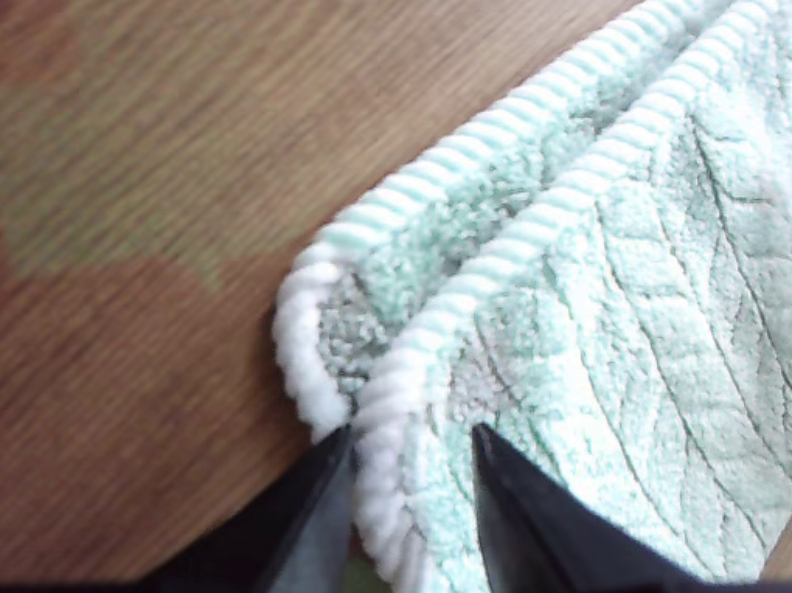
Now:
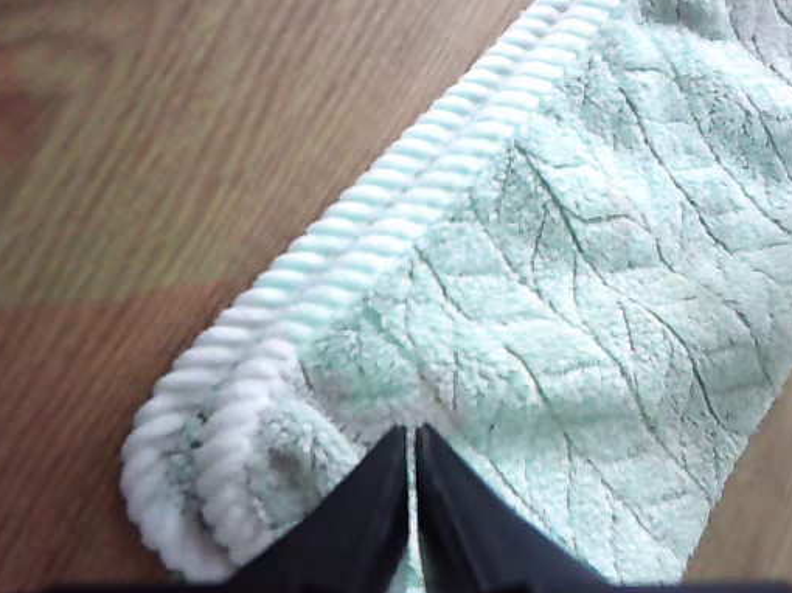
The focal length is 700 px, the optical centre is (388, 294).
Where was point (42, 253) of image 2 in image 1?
[141, 10]
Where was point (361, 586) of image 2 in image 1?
on the gripper
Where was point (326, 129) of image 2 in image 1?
out of view
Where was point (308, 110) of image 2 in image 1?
out of view
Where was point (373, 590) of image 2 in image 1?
on the gripper
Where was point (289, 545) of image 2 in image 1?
on the gripper
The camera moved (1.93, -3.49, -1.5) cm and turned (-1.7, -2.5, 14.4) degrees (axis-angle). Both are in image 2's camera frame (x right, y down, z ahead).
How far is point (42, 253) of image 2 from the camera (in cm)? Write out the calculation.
Same point in image 1: (141, 10)
Lens distortion: small
Corrected for the turn = (141, 10) rotated by (1.7, 2.5, -14.4) degrees = (107, 57)
Disparity in y = 57 - 253 = -196 px
Pixels from centre = 57 - 294 = -237 px
Depth = (focal length * move down - pixels from centre * move ahead) / disparity = (700 * (-3.49) - (-237) * (-1.5)) / (-196) = (-2443 - 355.5) / (-196) = -2798.5 / (-196) = 14.3 cm
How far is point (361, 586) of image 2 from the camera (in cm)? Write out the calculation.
Same point in image 1: it moves with the camera, so can't triangulate
Depth by eye ~ 8.2 cm
